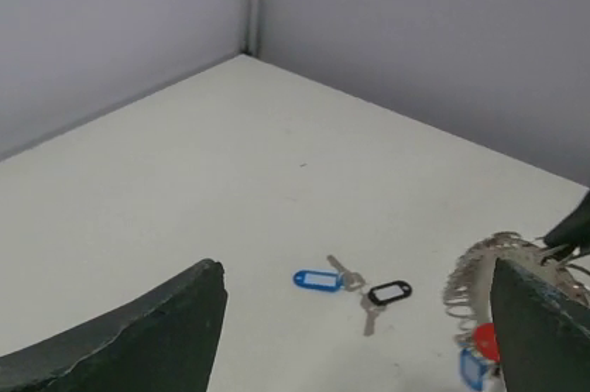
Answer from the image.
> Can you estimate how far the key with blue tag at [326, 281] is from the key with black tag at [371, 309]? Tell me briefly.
Around 5.3 centimeters.
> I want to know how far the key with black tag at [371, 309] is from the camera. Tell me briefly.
Maybe 52.7 centimeters.
